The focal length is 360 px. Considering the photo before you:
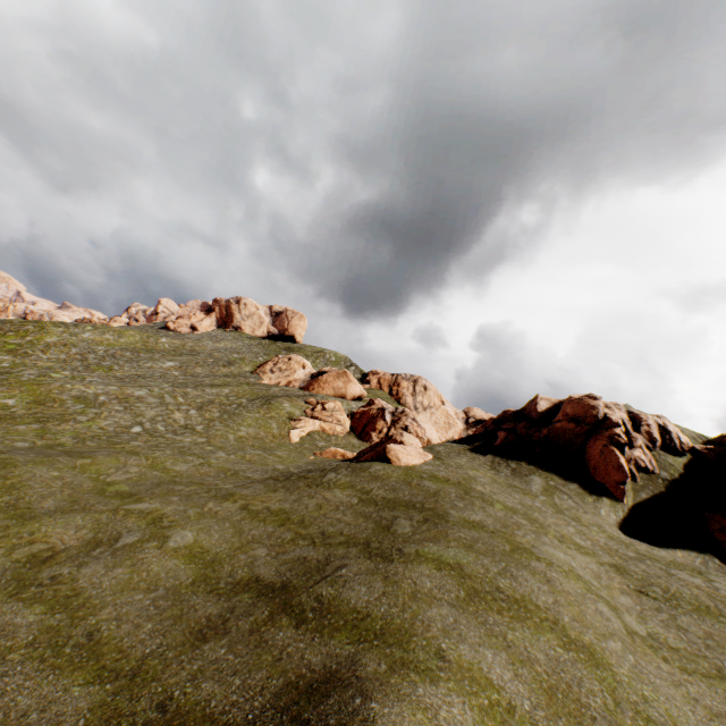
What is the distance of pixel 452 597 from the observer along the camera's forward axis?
28.1 ft

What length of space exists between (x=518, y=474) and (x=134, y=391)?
119 ft

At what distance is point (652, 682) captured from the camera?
761 cm

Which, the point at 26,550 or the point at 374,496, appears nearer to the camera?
the point at 26,550

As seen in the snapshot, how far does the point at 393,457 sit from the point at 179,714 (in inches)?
562

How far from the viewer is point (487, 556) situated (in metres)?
10.6

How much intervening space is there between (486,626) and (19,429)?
2982cm

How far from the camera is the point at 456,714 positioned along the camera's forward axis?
5254mm

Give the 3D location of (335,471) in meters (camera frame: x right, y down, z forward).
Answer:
(-1.40, 5.47, 18.33)

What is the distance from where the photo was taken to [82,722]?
552 centimetres

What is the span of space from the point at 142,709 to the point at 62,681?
184cm

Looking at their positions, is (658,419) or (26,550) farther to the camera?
(658,419)

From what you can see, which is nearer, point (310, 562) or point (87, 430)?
point (310, 562)

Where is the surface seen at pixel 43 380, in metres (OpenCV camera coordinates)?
(-34.28, 1.89, 38.97)

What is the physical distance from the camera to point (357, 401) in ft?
189

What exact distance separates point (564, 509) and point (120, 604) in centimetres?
1696

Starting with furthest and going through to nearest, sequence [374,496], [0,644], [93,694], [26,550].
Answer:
[374,496]
[26,550]
[0,644]
[93,694]

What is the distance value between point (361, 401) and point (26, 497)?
4773 centimetres

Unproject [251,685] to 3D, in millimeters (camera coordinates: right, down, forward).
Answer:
(-1861, 5376, 6047)

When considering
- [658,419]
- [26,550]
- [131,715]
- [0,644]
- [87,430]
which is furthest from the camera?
[87,430]

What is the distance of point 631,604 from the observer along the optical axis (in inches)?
417

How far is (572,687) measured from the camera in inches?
264

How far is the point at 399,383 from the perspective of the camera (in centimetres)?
7638
